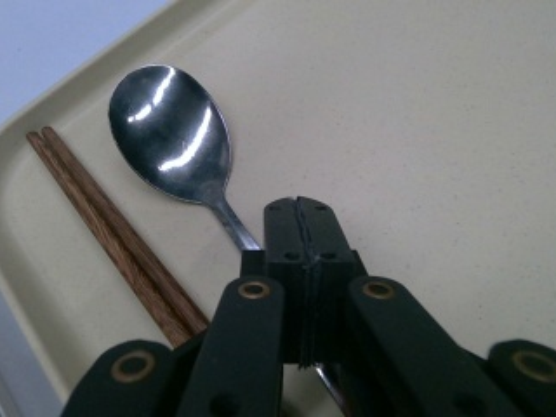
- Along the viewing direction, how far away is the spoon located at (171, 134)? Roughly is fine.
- 11 cm
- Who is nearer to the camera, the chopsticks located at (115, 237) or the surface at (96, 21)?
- The chopsticks located at (115, 237)
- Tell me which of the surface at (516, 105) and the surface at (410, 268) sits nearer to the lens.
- The surface at (410, 268)
